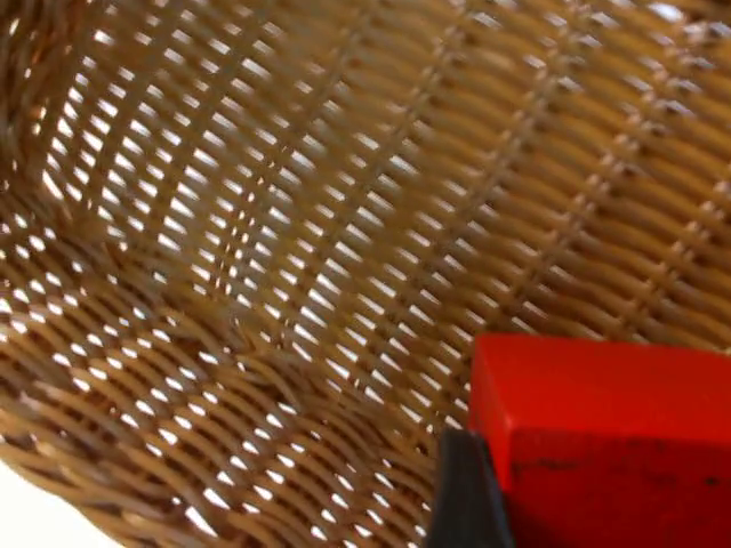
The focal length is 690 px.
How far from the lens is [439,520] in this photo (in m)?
0.087

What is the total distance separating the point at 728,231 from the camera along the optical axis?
0.570ft

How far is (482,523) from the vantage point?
0.284 feet
